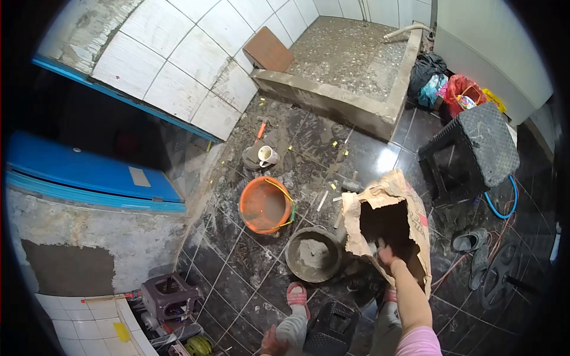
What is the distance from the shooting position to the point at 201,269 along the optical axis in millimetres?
1300

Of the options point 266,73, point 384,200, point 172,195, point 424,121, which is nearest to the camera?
point 384,200

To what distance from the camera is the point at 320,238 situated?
87.1 centimetres

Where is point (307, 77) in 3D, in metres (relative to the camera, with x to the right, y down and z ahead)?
(0.142, -0.687, 1.080)

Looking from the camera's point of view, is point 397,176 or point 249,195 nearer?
point 397,176

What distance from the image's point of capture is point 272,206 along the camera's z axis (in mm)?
1092

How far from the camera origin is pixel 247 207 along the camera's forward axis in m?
1.01

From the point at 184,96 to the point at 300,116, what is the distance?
732 millimetres

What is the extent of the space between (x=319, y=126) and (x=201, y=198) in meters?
1.03

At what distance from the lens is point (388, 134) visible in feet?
2.76

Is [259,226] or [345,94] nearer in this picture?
[345,94]

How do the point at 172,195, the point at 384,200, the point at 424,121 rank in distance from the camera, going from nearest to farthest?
the point at 384,200, the point at 424,121, the point at 172,195

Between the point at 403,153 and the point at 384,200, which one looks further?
the point at 403,153

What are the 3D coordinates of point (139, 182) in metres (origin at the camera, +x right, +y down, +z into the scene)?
(-1.120, 0.021, 1.068)

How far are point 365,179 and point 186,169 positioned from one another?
1462 mm

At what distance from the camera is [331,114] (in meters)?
1.05

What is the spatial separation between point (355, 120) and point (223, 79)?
846mm

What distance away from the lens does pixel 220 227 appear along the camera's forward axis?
1.26 m

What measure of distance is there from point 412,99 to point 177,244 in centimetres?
212.6

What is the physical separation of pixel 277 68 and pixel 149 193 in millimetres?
1358

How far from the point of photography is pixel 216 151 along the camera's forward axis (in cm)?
130.7

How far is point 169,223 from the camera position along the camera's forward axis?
47.44 inches

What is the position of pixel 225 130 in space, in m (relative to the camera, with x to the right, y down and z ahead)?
(-0.435, -0.356, 1.237)
